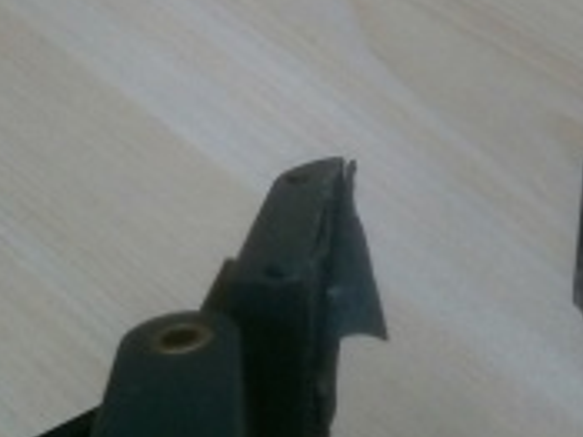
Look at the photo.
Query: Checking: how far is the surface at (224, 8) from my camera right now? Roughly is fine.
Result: About 9 in.
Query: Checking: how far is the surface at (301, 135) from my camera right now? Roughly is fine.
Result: About 8 in.
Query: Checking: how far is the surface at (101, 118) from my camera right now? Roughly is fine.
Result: About 8 in.
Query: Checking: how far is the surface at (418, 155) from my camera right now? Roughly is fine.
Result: About 8 in.
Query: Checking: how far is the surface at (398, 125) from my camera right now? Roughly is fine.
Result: About 8 in.
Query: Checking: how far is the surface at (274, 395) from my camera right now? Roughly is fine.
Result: About 3 in.
